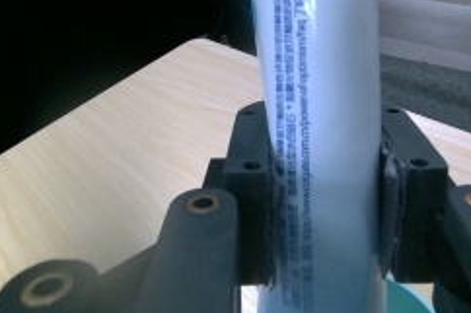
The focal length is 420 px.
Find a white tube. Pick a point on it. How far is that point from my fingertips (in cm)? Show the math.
Where the fingertips would meet: pixel (313, 134), depth ≈ 11.2 cm
White tube: pixel (322, 306), depth ≈ 8.4 cm
Ahead = object depth - fingertip depth = 8.4 - 11.2 = -2.8 cm
Right of the fingertips ≈ 0.0 cm
Down from the fingertips ≈ 3.3 cm
Total distance = sqrt(ahead^2 + right^2 + down^2) = sqrt((-2.8)^2 + 0.0^2 + 3.3^2) = 4.3 cm
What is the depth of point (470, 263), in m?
0.061
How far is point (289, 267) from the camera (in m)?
0.085
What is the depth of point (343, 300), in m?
0.085
